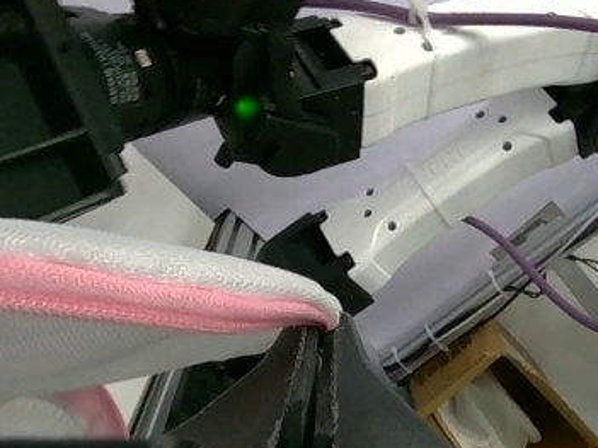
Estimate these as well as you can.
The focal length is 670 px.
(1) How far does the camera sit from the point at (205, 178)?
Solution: About 0.812 m.
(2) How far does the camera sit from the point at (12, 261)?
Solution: About 0.102 m.
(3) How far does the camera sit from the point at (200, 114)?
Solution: About 0.337 m.
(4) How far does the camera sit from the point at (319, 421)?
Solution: About 0.085 m.
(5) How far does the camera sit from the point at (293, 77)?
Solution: About 0.342 m.
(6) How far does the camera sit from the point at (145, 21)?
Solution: About 0.295 m.
